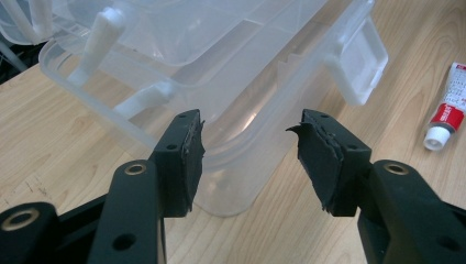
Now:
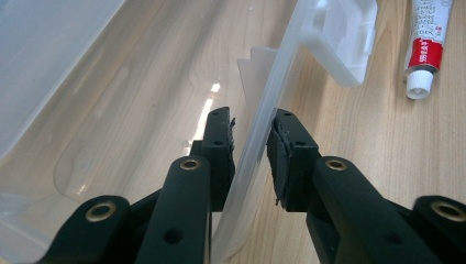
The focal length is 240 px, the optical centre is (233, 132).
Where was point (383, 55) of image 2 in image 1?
[411, 111]
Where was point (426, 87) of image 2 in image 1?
[442, 141]
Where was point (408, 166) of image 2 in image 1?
hidden
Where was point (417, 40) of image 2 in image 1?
[443, 104]
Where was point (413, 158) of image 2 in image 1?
hidden
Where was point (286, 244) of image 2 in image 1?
[290, 229]
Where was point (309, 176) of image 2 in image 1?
on the gripper
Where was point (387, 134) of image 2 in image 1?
hidden
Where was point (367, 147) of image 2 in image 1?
hidden
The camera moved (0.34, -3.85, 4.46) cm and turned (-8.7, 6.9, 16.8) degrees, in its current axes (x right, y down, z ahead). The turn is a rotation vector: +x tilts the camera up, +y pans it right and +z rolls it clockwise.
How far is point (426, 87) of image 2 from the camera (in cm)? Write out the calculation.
In image 1: (442, 141)
Lens distortion: small
With the camera's turn undone = (442, 141) rotated by (8.7, -6.9, -16.8) degrees = (389, 53)
Disparity in x = 389 - 426 = -37 px
Pixels from centre = 389 - 233 = 156 px
Depth = (focal length * move right - pixels from centre * move ahead) / disparity = (240 * 0.34 - 156 * 4.46) / (-37) = (81.6 - 695.76) / (-37) = -614.16 / (-37) = 16.6 cm
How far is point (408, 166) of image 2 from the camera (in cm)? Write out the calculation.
In image 1: hidden, so can't triangulate
Depth ≈ 16.1 cm
